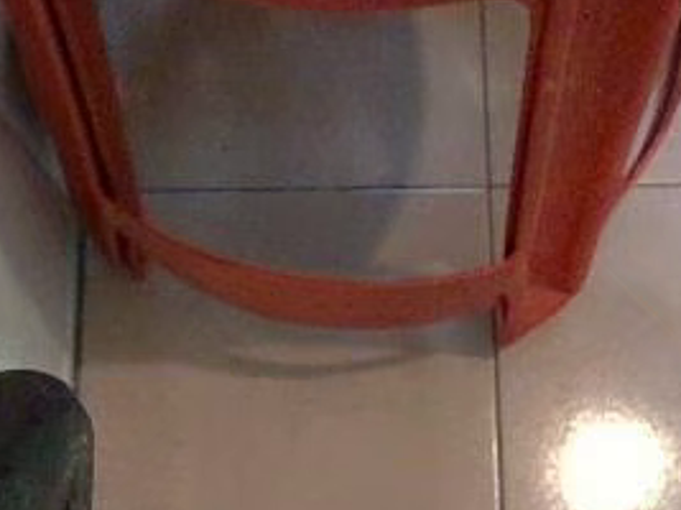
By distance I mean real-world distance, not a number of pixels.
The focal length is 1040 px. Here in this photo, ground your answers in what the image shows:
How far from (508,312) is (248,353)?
0.596 feet

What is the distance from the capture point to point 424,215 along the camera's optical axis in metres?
0.74

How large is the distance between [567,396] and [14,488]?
645 mm

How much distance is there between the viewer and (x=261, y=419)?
704 mm

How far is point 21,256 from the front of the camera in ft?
2.04

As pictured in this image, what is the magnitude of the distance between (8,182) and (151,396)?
0.19 meters

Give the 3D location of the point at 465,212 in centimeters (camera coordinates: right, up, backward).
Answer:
(8.8, 2.8, -74.0)

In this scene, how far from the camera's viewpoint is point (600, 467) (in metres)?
0.67

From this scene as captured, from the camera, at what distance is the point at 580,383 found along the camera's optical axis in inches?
27.40

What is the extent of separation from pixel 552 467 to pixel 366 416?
12.9cm

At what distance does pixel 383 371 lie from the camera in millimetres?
709

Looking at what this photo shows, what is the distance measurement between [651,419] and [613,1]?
366 mm

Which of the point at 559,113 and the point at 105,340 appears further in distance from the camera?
the point at 105,340

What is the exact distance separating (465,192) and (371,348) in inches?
5.13

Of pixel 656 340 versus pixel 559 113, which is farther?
pixel 656 340

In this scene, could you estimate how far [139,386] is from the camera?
0.72 meters

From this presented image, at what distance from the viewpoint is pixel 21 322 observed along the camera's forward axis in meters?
0.61

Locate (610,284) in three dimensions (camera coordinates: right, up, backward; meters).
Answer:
(0.187, -0.021, -0.717)

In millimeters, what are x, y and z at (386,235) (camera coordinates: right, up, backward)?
(33, 12, -739)

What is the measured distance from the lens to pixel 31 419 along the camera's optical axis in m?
0.09
